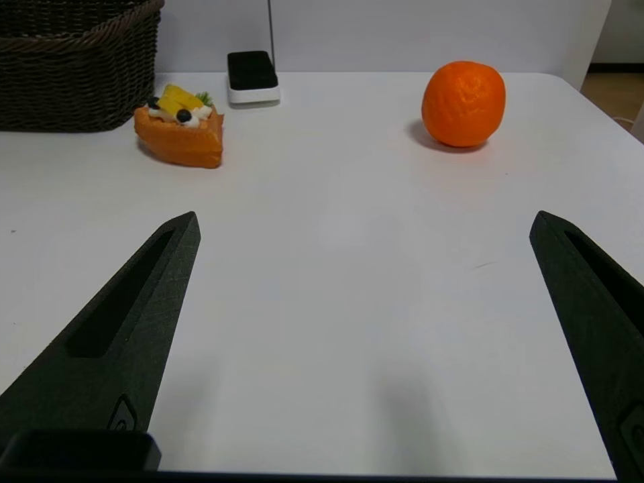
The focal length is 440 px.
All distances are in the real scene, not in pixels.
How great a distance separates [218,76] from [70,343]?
57.8 centimetres

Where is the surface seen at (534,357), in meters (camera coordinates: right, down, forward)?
(0.112, 0.061, 0.228)

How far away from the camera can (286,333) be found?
0.798ft

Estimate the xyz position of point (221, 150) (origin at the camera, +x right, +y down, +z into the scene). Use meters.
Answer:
(-0.088, -0.079, 0.383)

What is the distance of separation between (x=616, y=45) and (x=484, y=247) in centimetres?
287.4

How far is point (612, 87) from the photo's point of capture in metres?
2.35

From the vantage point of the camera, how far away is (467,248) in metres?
0.30

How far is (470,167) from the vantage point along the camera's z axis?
1.276ft

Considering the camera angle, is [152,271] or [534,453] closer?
[152,271]

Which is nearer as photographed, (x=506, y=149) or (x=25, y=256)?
(x=25, y=256)

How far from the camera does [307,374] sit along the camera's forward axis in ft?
0.73

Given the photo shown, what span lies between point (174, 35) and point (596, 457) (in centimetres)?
63.0

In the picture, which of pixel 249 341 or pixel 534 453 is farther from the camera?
pixel 249 341

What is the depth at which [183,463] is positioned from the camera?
0.617ft

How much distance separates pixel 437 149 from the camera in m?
0.42

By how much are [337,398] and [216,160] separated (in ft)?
0.82

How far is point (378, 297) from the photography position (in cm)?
26.5

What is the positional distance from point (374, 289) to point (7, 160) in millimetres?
369

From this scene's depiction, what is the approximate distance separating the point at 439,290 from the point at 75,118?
15.42 inches

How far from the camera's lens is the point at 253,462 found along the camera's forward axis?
187 mm

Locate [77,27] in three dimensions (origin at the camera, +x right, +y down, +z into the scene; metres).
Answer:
(-0.319, -0.280, 0.572)

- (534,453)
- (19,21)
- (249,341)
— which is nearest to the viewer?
(534,453)

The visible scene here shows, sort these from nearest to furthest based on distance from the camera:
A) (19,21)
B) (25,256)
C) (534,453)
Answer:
(534,453) → (25,256) → (19,21)
